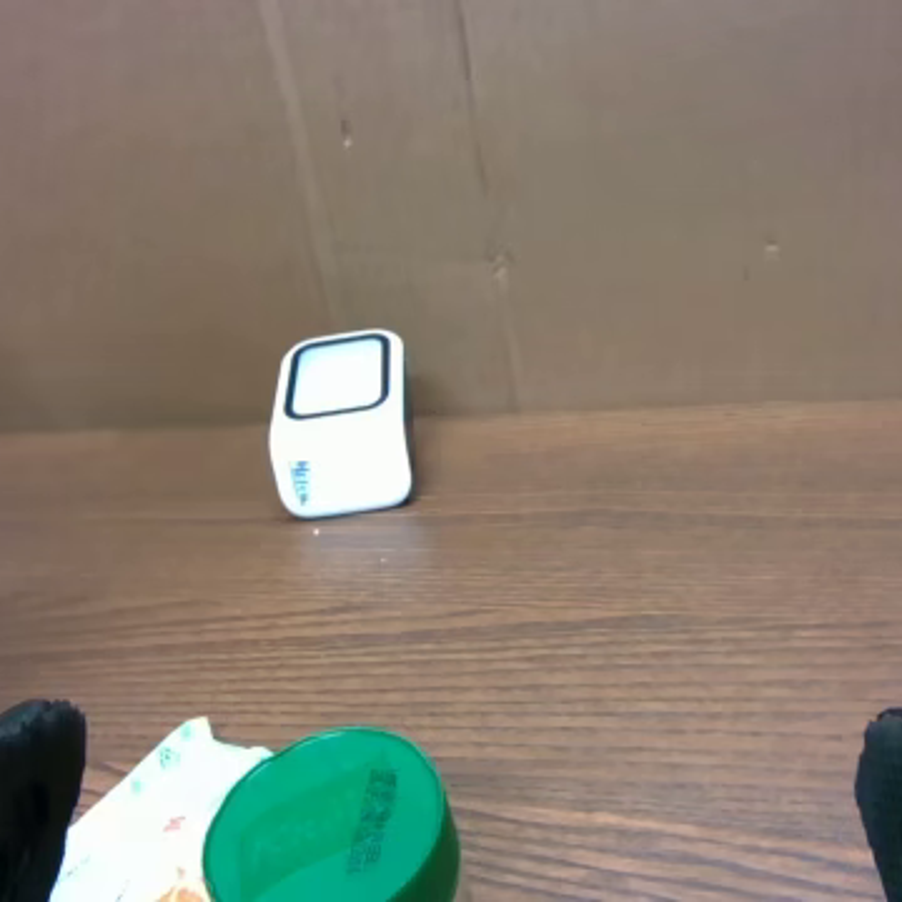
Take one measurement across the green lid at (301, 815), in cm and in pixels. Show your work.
Actual size ≈ 6.5 cm
Opposite edges: (216, 815), (449, 815)
Apparent size = 449 - 216 = 233 px
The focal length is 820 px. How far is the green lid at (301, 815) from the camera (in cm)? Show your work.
Distance = focal length * actual size / apparent size = 820 * 6.5 / 233 = 22.9 cm
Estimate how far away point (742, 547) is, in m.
0.440
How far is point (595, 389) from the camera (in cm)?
63.3
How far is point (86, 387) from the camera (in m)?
0.779
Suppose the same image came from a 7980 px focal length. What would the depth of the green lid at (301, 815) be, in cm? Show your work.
Distance = focal length * actual size / apparent size = 7980 * 6.5 / 233 = 222.6 cm
